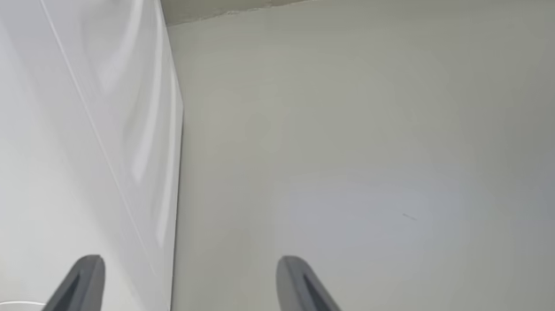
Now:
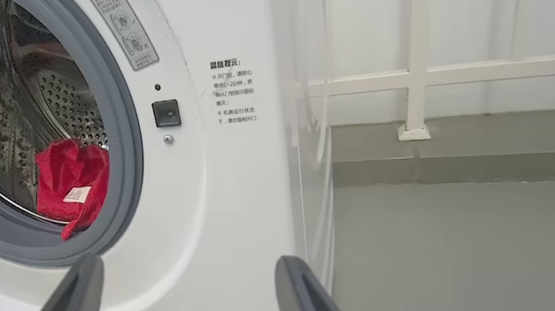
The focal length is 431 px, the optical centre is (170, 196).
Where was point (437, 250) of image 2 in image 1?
[293, 76]
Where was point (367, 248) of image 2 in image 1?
[219, 87]
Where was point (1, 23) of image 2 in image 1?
out of view
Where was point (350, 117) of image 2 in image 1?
out of view
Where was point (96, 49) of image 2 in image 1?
out of view
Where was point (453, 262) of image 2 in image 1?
[310, 87]
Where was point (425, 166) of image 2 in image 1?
out of view
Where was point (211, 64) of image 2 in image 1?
out of view
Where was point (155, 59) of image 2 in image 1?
out of view
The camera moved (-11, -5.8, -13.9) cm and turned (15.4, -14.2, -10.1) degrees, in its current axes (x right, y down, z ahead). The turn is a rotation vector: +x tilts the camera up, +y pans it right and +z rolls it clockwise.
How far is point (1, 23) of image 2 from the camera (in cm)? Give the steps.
Match in image 1: out of view, so can't triangulate
Estimated depth ≈ 64.8 cm
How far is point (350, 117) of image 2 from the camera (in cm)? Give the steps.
Match in image 1: out of view, so can't triangulate
Estimated depth ≈ 105.6 cm
